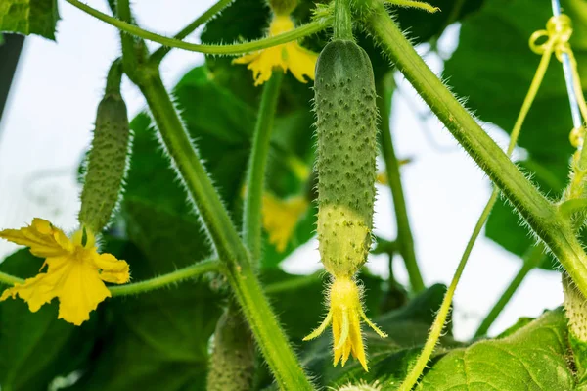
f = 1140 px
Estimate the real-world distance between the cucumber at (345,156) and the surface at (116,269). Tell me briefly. About 102 mm, straight-line.
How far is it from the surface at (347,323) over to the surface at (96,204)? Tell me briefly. Just about 118 mm.
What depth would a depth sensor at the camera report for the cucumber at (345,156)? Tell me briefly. Roughly 402 mm from the viewpoint.
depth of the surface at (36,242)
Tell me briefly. About 434 mm from the camera.
